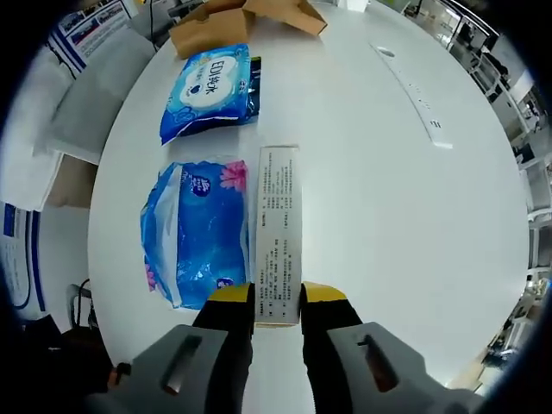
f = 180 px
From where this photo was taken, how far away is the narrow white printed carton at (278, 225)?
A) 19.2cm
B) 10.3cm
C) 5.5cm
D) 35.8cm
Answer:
B) 10.3cm
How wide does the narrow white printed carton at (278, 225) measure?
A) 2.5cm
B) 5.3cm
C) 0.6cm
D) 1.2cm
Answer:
A) 2.5cm
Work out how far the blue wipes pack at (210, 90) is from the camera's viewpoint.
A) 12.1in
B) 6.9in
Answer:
B) 6.9in
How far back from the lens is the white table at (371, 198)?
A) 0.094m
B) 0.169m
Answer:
B) 0.169m
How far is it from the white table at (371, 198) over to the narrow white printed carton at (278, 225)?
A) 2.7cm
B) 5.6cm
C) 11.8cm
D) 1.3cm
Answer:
C) 11.8cm
